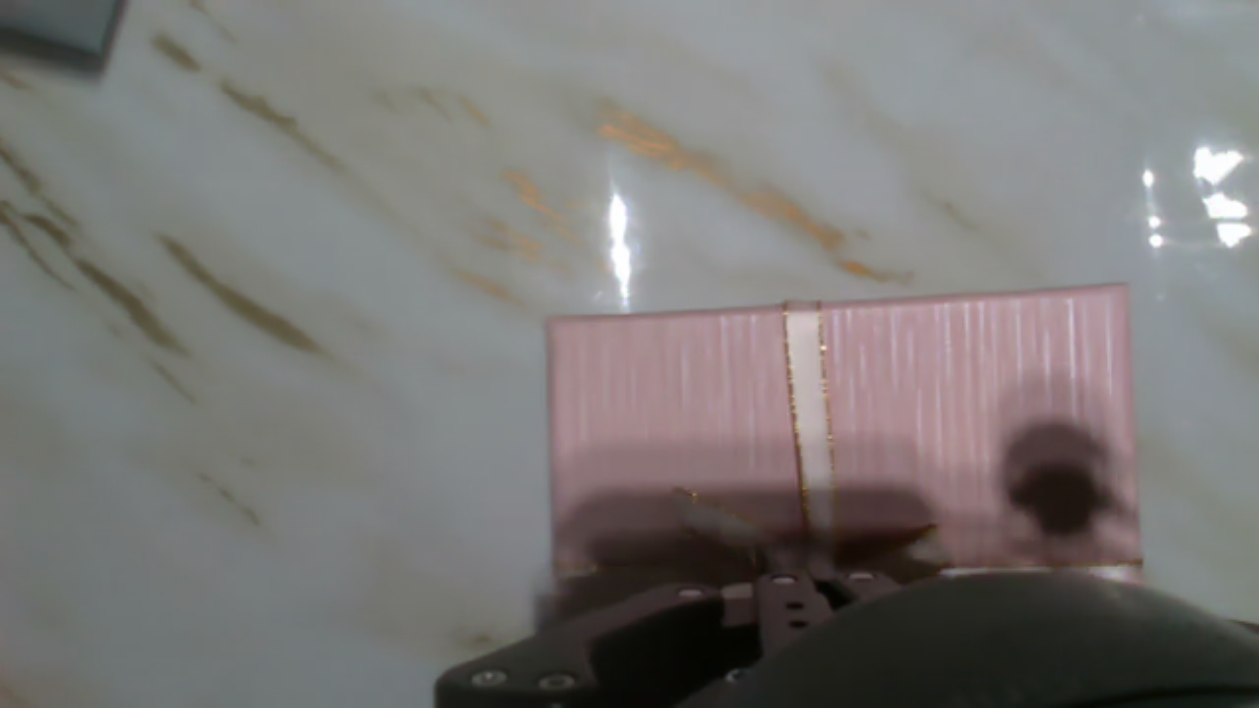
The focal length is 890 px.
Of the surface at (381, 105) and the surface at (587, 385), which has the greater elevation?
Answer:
The surface at (587, 385) is higher.
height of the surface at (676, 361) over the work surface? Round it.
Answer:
Its height is 4 inches.
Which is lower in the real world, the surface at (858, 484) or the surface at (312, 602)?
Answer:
The surface at (312, 602) is lower.
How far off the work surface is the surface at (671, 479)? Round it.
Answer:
Its height is 4 inches.
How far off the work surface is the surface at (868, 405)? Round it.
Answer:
It's 4 inches up.
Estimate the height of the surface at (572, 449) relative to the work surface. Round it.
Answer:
It's 3 inches up.
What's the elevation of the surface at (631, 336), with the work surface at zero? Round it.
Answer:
It's 3 inches up.
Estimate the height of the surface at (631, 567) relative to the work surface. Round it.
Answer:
Its height is 3 inches.
